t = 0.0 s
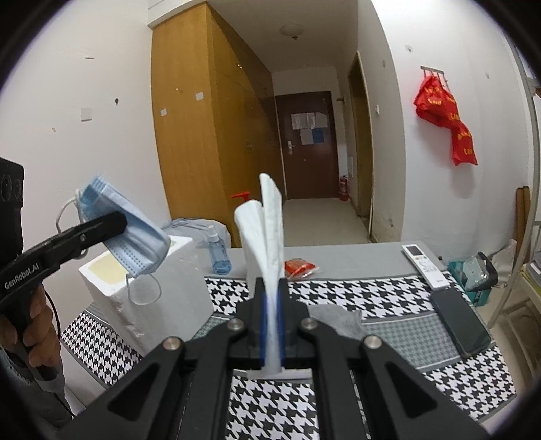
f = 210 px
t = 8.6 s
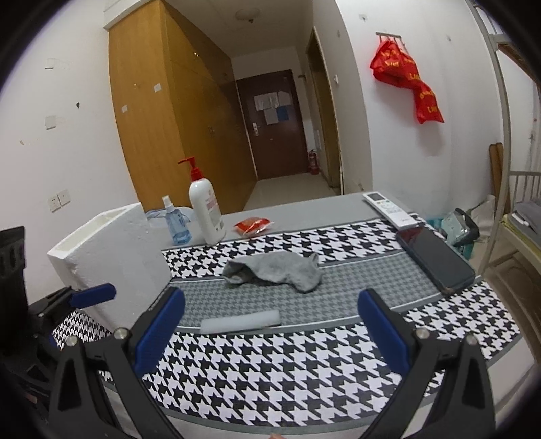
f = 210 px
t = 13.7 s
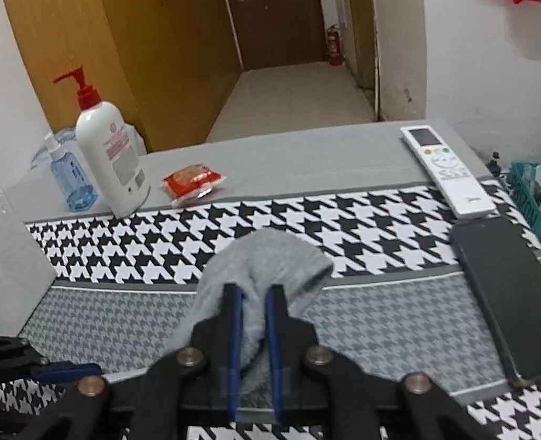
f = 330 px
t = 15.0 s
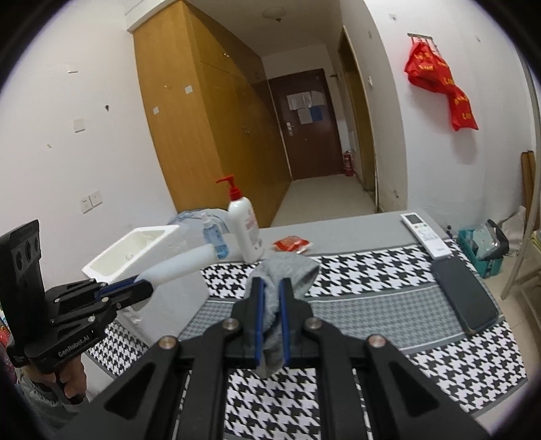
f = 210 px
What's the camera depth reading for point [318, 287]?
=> approximately 0.350 m
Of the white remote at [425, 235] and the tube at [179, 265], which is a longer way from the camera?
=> the white remote
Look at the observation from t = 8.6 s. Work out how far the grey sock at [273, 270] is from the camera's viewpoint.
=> approximately 0.317 m
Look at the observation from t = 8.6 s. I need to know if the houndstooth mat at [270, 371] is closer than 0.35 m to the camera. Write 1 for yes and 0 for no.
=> 1
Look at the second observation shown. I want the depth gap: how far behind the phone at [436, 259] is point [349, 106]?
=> approximately 1.055 m
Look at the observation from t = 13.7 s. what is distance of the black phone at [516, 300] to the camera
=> approximately 0.198 m
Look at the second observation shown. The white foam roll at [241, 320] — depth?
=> approximately 0.243 m
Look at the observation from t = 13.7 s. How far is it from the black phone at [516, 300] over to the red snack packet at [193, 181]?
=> approximately 0.358 m
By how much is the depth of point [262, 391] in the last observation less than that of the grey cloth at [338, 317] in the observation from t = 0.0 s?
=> 0.114 m
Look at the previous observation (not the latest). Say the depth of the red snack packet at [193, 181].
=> approximately 0.377 m
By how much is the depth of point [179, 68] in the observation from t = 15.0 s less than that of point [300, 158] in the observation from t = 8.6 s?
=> 2.639 m
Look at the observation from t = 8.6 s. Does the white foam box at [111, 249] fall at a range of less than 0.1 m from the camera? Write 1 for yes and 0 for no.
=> 0
